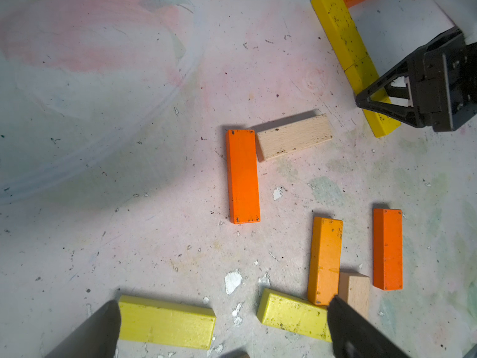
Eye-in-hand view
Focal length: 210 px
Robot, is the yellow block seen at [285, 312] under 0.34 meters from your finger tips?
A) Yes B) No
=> A)
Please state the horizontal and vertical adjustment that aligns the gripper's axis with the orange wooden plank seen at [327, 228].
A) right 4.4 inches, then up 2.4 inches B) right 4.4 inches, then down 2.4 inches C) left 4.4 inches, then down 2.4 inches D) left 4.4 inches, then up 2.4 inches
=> B)
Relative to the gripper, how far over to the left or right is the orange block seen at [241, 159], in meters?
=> right 0.017 meters
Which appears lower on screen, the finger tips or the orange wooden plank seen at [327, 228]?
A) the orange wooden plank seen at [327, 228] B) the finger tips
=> B)
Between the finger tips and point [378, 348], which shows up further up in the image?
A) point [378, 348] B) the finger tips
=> B)
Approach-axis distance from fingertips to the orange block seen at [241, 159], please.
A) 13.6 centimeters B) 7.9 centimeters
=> A)
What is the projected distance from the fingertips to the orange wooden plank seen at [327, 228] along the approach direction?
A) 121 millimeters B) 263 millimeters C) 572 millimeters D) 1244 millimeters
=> A)
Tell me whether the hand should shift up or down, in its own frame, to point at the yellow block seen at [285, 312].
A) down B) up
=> A)
